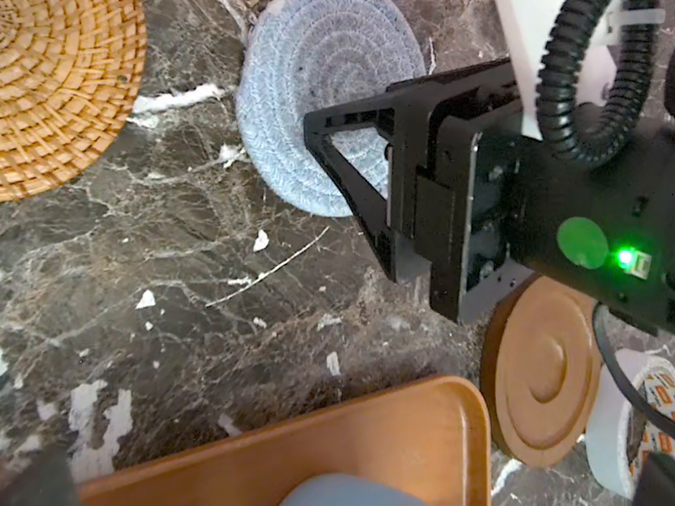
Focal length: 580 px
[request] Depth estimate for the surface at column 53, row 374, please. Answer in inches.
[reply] I'd estimate 8.5 inches.
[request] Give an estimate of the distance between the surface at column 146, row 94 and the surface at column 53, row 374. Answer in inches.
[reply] They're about 3.9 inches apart.
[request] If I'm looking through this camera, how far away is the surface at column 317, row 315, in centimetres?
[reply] Around 27.8 centimetres.
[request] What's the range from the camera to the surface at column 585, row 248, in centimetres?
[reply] Close to 17.2 centimetres.
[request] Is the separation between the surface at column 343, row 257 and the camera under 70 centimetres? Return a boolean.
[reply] True
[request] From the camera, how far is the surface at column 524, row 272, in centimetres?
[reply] Maybe 21.1 centimetres.
